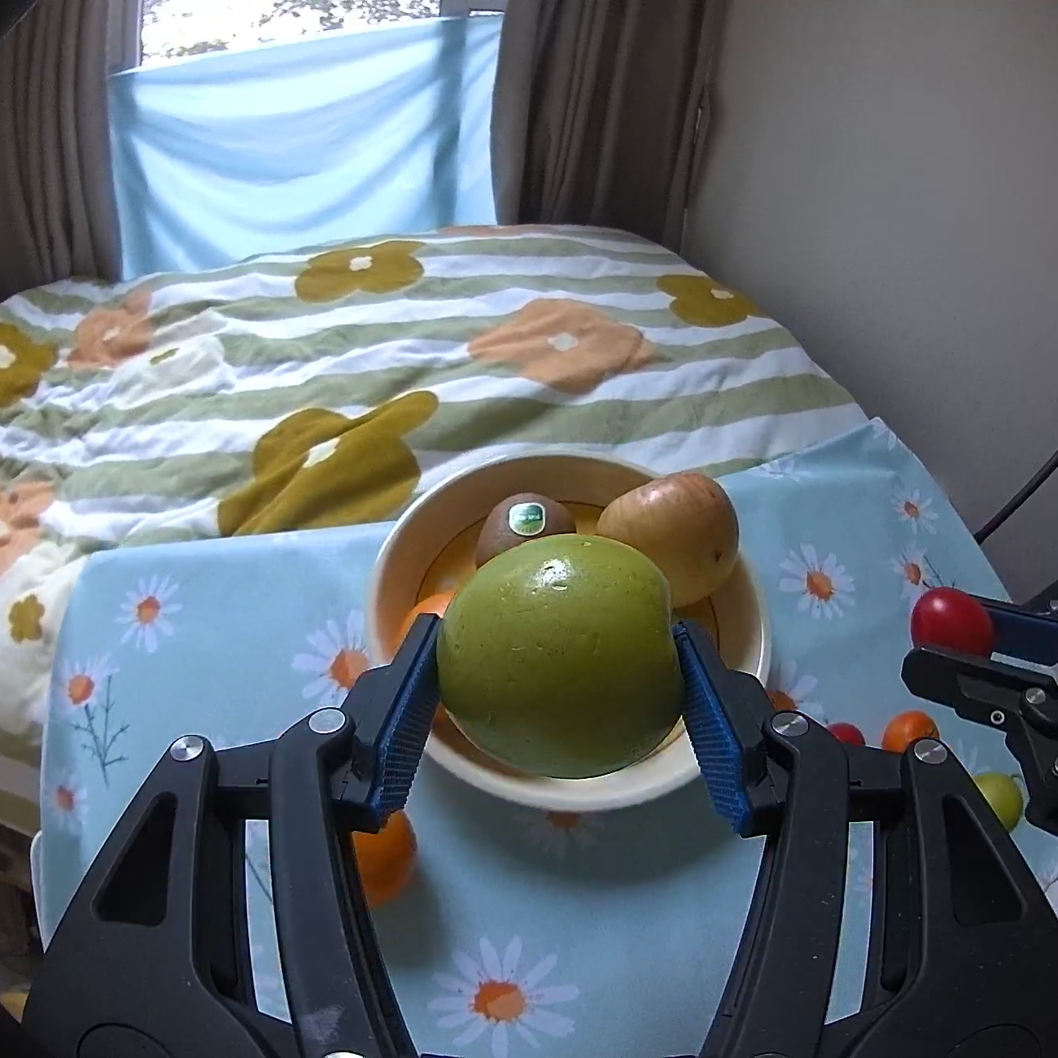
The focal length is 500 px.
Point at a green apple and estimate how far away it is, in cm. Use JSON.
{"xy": [557, 652], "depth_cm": 8.3}
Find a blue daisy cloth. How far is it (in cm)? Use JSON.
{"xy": [516, 887], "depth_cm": 16.8}
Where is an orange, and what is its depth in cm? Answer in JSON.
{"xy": [910, 725], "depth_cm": 20.5}
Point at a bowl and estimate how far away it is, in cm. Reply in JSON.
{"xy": [426, 556], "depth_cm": 26.0}
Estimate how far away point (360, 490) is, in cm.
51.9
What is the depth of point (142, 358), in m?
0.649
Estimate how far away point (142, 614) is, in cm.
21.8
